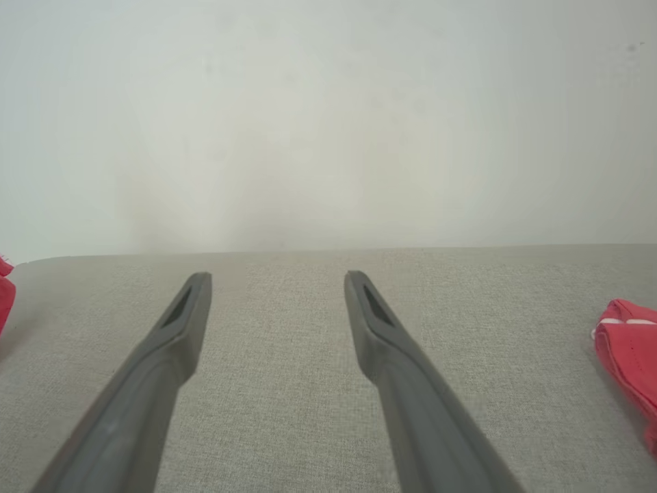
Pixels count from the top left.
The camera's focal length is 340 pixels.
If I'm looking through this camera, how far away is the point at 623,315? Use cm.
26.6 centimeters
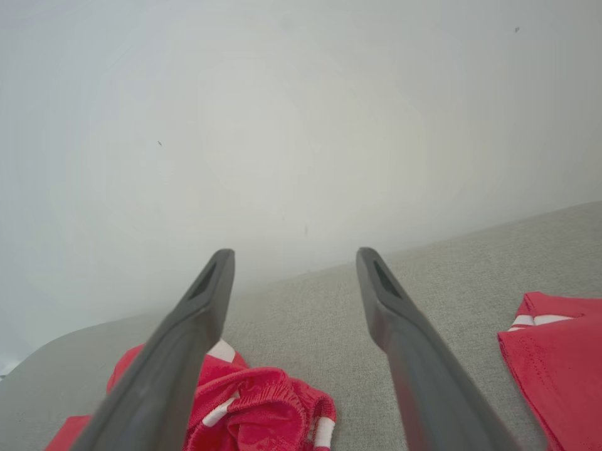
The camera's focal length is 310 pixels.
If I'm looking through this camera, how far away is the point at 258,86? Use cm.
45.8 centimeters
